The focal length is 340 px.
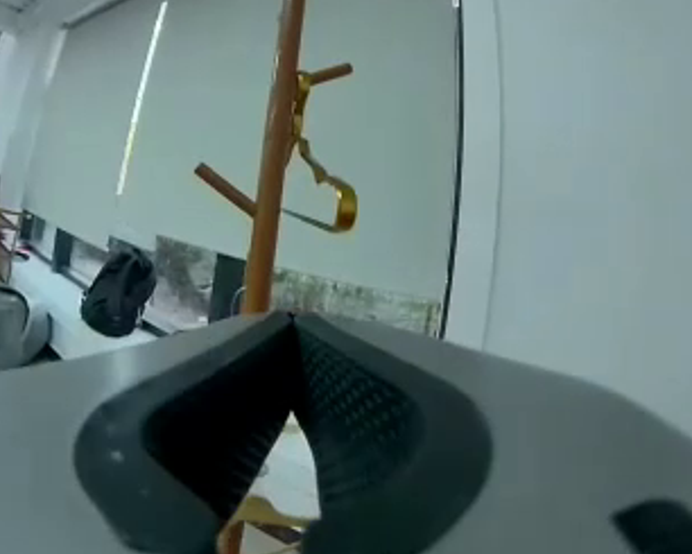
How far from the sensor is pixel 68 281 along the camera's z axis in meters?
2.026

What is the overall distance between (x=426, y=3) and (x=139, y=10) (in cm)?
196.8

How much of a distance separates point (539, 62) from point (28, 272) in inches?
123.12

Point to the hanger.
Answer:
(324, 188)

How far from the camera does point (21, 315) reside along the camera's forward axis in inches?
4.72

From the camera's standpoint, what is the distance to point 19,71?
6.669 feet

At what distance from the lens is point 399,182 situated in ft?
3.498

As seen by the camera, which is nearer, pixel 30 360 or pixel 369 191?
pixel 369 191

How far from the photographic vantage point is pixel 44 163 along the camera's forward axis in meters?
2.033

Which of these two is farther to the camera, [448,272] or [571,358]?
[448,272]

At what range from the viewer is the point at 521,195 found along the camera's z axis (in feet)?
2.555

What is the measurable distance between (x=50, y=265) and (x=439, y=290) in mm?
2749

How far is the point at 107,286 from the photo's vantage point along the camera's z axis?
156.8 centimetres

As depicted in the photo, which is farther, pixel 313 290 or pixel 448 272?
pixel 313 290

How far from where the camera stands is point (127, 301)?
5.067 ft

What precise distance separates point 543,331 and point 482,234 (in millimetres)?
270

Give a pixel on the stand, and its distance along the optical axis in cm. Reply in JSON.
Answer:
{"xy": [283, 98], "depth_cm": 37.5}

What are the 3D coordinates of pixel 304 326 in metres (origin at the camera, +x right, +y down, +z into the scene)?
(-0.012, 0.015, 0.107)

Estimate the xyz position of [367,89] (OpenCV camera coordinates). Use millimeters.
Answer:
(91, -630, 1053)
